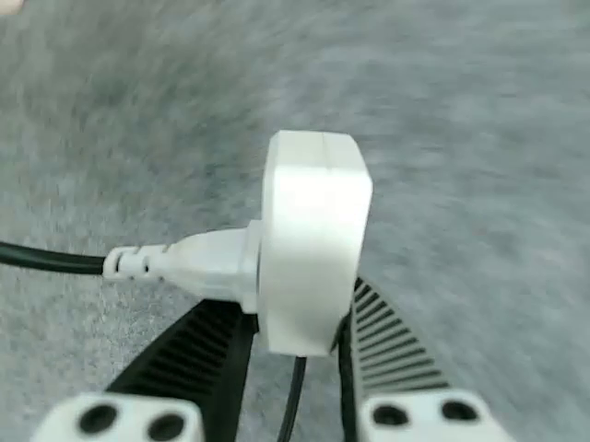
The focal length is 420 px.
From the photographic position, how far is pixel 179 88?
0.204 metres

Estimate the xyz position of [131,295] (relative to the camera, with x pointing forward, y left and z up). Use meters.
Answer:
(0.230, 0.089, -0.041)

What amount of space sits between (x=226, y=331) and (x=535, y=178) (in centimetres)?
13.6

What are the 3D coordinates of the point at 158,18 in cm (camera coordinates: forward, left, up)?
(20.3, 6.6, 9.8)

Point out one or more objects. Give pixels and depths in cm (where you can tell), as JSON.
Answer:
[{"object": "white socket block", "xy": [313, 231], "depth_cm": 9.3}, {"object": "black cord", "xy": [46, 261]}]

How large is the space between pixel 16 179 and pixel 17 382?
0.129 meters

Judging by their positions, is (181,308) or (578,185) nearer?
(578,185)

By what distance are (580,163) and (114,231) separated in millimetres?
217

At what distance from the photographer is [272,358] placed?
8.30 inches

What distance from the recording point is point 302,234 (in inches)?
3.67

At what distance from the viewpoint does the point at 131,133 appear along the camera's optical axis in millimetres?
216

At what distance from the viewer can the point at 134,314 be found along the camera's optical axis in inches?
9.09

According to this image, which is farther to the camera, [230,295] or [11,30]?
[11,30]

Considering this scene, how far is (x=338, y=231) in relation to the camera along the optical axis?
9.3 centimetres

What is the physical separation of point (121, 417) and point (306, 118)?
145mm

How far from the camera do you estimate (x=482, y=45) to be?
16.5 centimetres

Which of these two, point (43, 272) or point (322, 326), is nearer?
point (322, 326)

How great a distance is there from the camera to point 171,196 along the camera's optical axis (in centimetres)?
21.3
